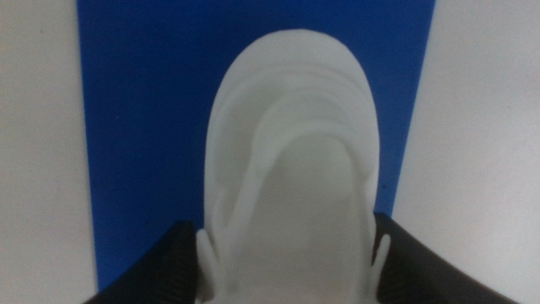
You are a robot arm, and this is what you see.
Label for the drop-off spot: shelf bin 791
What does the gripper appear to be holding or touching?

A white object with a rounded end

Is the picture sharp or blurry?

It is blurry, with soft edges and little fine detail.

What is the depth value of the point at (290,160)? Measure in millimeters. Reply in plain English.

From the lens, the point at (290,160) is about 117 millimeters away.

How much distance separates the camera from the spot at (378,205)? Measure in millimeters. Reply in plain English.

Seen from the camera, the spot at (378,205) lies at a depth of 126 millimeters.

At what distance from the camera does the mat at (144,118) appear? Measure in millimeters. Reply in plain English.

The estimated depth of the mat at (144,118) from the camera is 113 millimeters.

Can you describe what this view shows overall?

A white object with a rounded end and a curved ridge fills the middle of the view, close to the camera. Behind it is a flat dark blue area with pale surface on either side. Parts of a dark gripper with light tips show at the bottom.

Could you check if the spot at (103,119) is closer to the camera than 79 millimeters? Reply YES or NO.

NO

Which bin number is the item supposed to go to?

It should go to shelf bin 791.

